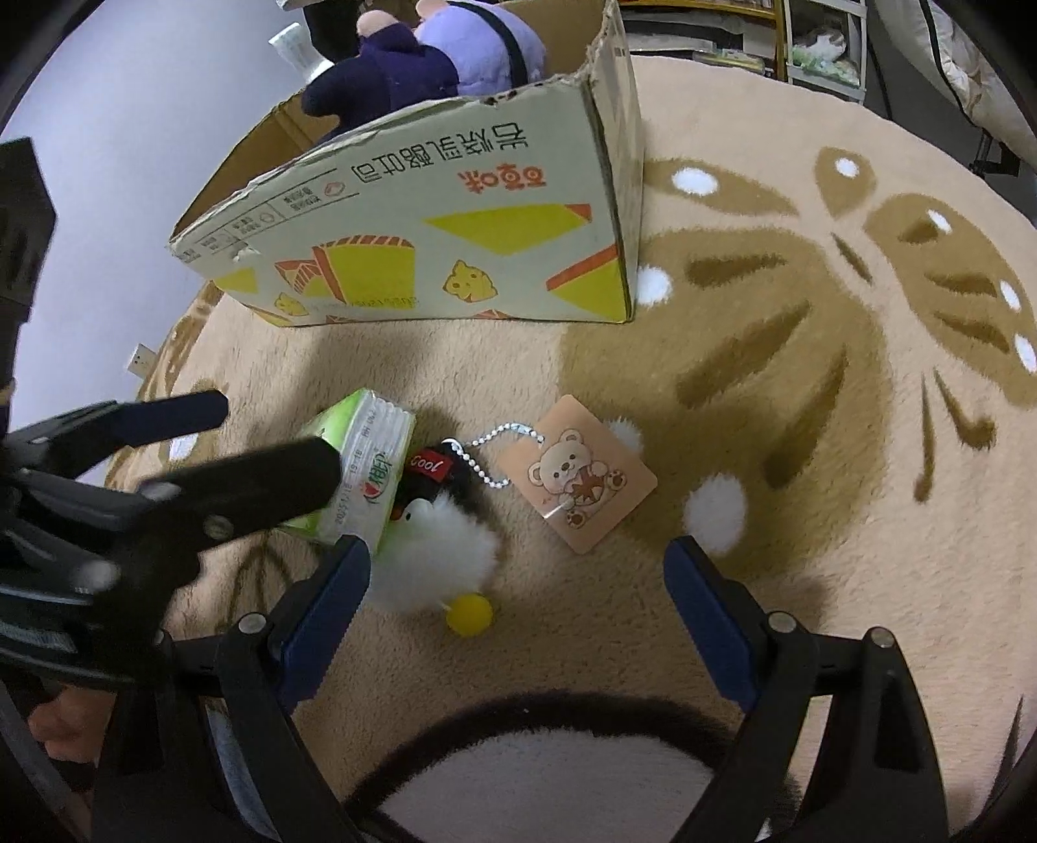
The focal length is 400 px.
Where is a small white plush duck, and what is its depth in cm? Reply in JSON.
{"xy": [435, 558], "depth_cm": 15.1}
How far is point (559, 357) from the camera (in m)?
0.166
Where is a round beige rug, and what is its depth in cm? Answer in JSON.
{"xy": [809, 390], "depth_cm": 12.8}
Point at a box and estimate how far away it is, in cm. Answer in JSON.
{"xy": [454, 227], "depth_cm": 12.3}
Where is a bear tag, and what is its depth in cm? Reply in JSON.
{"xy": [579, 480], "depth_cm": 14.5}
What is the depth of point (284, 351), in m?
0.231
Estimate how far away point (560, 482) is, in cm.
14.7
